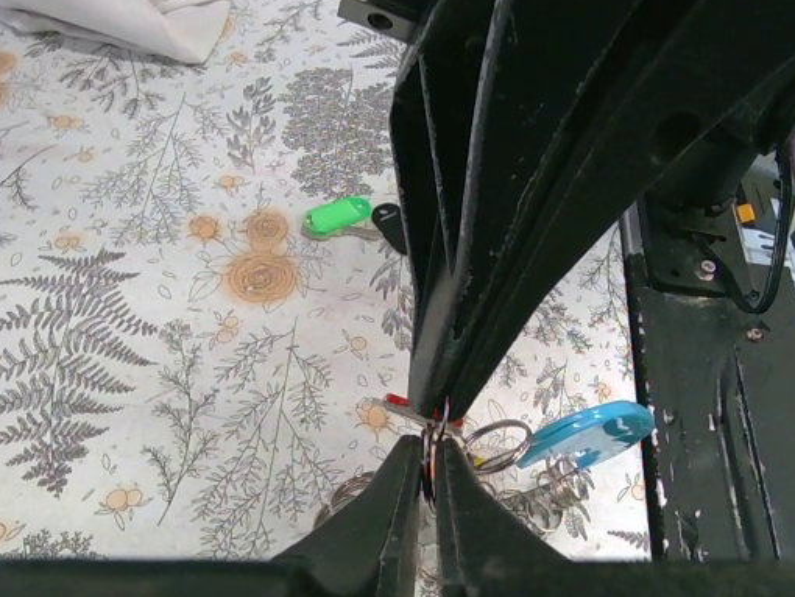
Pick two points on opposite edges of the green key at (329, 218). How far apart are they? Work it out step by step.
Real size ≈ 4.7 cm
Endpoints: (306, 227), (369, 204)
Size in the image = √((369 - 306)² + (227 - 204)²) = 67 px
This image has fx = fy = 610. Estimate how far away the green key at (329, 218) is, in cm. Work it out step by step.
Distance from the camera = focal length · real size / size in the image = 610 · 4.7 / 67 = 42.8 cm
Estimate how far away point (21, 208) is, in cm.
37.8
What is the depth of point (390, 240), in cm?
39.8
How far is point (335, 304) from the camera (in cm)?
36.7
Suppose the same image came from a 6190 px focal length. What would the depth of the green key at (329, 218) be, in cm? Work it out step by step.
Distance from the camera = focal length · real size / size in the image = 6190 · 4.7 / 67 = 434.2 cm
